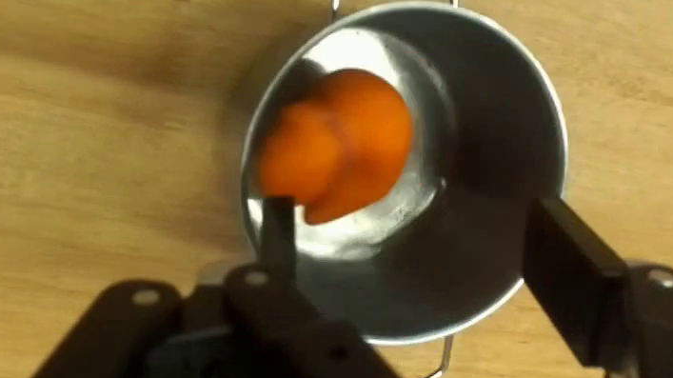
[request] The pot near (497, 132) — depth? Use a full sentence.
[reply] From the viewpoint of this photo, the pot near (497, 132) is 9.3 in away.
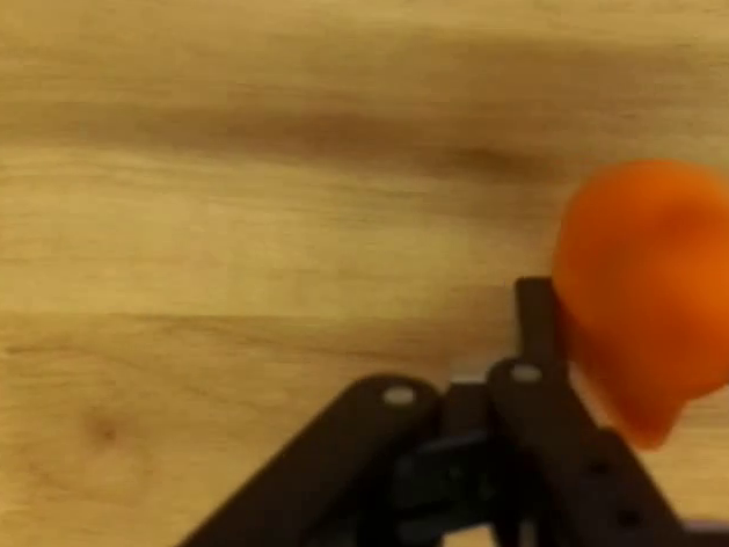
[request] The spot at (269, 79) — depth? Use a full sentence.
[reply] From the viewpoint of this photo, the spot at (269, 79) is 8.0 in away.
